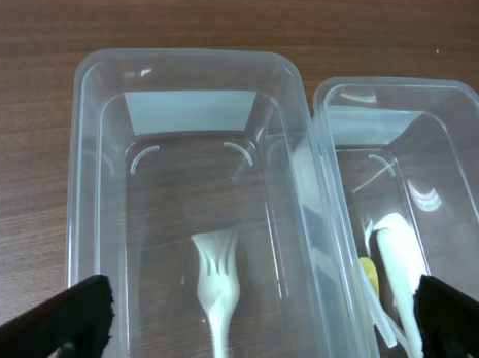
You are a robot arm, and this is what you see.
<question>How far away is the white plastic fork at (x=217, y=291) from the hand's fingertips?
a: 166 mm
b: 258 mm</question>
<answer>a</answer>
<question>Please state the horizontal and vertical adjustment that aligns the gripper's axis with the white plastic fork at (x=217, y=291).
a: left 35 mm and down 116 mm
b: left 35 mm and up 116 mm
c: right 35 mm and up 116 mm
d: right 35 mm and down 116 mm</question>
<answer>a</answer>
